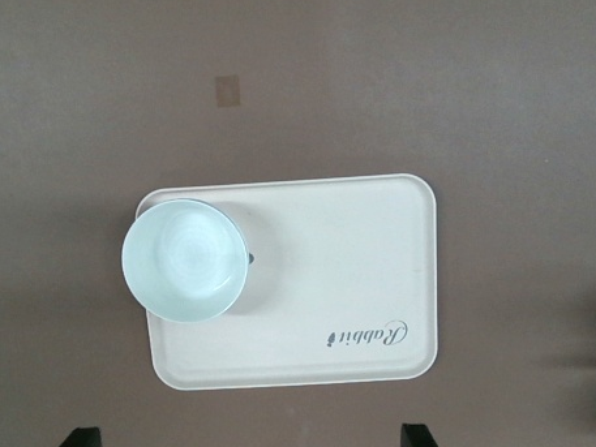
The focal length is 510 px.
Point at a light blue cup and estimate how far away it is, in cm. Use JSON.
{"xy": [184, 250], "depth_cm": 51.6}
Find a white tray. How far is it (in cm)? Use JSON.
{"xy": [335, 306], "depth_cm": 53.8}
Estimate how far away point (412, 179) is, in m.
0.510
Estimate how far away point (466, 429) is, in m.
0.563
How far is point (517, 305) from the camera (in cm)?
53.5
